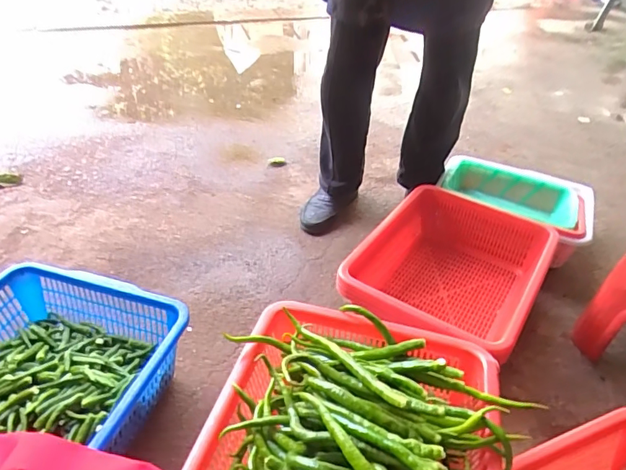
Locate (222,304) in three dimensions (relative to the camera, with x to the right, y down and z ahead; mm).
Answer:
(-209, 161, 1109)

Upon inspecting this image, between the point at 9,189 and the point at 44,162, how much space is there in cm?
18.8

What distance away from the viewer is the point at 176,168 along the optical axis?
1.572 meters

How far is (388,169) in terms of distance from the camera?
1662mm

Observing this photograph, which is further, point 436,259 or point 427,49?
point 436,259

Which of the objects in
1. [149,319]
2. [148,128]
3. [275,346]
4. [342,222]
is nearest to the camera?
[275,346]

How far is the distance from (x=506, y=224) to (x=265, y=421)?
2.769 feet

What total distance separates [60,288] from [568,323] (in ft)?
3.634

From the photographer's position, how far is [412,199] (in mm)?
1197

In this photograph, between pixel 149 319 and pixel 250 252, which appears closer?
pixel 149 319

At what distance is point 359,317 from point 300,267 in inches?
19.88

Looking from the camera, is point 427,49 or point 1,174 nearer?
point 427,49

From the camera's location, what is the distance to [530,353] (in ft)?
3.373

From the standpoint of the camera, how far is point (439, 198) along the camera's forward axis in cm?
122.4

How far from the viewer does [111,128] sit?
175.4 centimetres

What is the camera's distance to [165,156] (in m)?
1.620

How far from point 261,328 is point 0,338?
1.868 feet

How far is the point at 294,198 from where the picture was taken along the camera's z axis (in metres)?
1.476

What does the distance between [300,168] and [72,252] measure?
2.371 ft

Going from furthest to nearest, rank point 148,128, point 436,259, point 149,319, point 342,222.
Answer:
point 148,128 > point 342,222 > point 436,259 > point 149,319

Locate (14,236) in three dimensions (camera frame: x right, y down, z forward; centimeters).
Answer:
(-78.9, 0.4, 126.6)

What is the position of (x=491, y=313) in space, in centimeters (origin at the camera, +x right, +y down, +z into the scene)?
(40.1, 17.7, 107.9)

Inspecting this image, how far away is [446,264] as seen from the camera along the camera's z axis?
1.193 m
